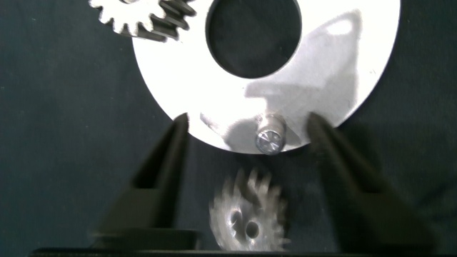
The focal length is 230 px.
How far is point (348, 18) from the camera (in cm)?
10.7
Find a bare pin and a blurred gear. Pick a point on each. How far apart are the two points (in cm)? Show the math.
Bare pin: at (270, 135), depth ≈ 11.1 cm
Blurred gear: at (250, 213), depth ≈ 13.2 cm
Gap across the image ≈ 4.6 cm
Depth gap = 13.2 − 11.1 = 2.1 cm
Straight-line distance = √(gap across the image² + depth gap²) = √(4.6² + 2.1²) = 5.1 cm
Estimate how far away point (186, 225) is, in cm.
16.0
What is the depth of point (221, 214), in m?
0.140
